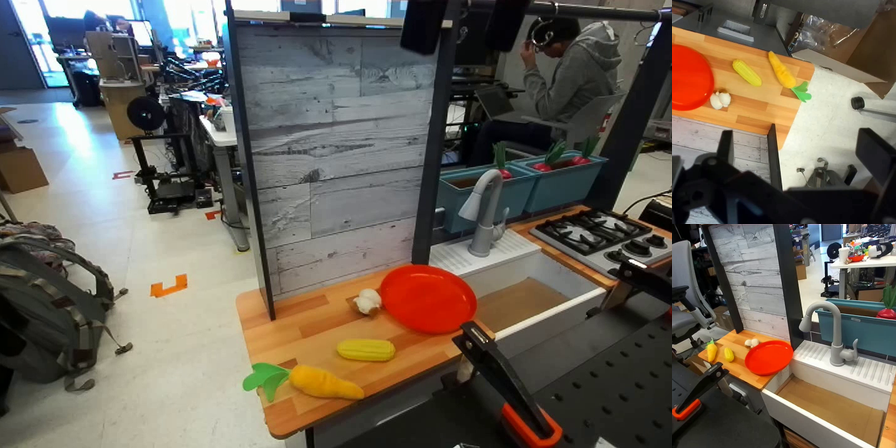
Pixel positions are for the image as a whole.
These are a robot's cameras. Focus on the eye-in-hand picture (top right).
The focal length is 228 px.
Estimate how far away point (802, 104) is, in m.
1.228
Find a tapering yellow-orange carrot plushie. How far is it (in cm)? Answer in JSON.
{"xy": [781, 72], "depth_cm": 56.7}
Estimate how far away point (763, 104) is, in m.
0.640
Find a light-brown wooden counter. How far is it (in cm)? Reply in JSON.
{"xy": [758, 103], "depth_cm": 63.9}
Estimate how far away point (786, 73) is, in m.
0.568
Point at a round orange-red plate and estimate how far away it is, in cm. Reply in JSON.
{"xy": [677, 76], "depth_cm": 60.1}
